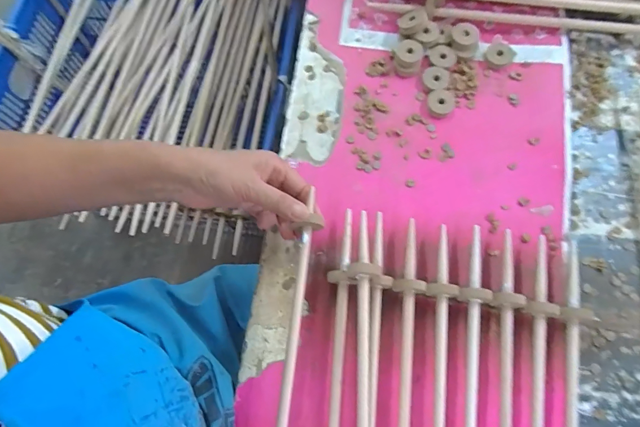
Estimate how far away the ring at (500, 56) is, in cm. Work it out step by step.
Endpoints: (484, 53), (516, 53)
Actual span ≈ 4.3 cm
Span in pixels = 516 − 484 = 32 px
Focal length ≈ 350 px
Distance from the camera = focal length × actual span / span in pixels = 350 × 4.3 / 32 = 47.0 cm
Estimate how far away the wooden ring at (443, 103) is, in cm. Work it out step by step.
Endpoints: (426, 103), (456, 103)
Actual span ≈ 3.8 cm
Span in pixels = 456 − 426 = 30 px
Distance from the camera = focal length × actual span / span in pixels = 350 × 3.8 / 30 = 44.3 cm
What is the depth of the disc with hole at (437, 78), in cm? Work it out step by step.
Endpoints: (421, 78), (450, 78)
Actual span ≈ 3.7 cm
Span in pixels = 450 − 421 = 29 px
Distance from the camera = focal length × actual span / span in pixels = 350 × 3.7 / 29 = 44.7 cm
